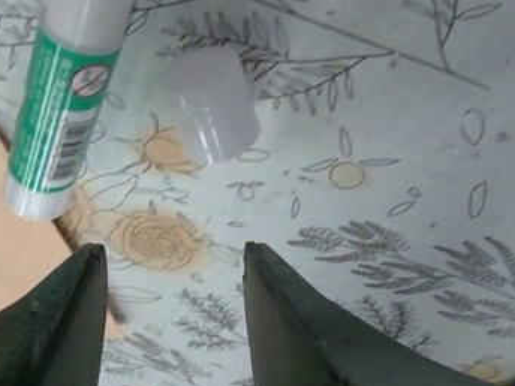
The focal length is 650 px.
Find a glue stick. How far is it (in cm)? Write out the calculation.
Position in the image: (80, 36)
Opposite edges: (27, 76), (101, 99)
Apparent size = √((101 - 27)² + (99 - 76)²) = 77 px
True size ≈ 1.8 cm
Depth = focal length · true size / apparent size = 650 · 1.8 / 77 = 15.2 cm
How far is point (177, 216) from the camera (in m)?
0.196
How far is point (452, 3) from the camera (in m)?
0.138
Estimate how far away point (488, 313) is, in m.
0.199
